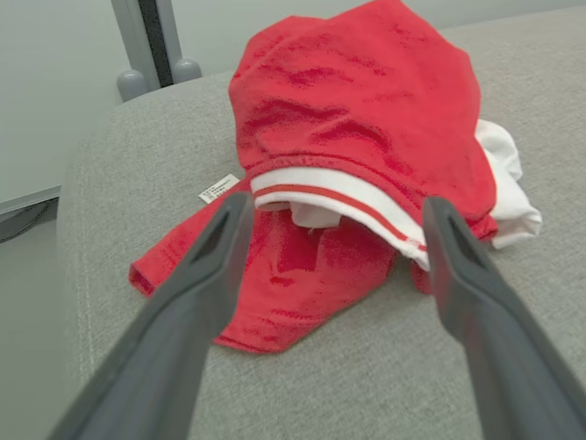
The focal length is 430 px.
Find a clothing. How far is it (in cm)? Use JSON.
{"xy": [361, 133], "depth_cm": 18.0}
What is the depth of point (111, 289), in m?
0.230
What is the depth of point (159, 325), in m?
0.071
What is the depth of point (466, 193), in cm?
18.4
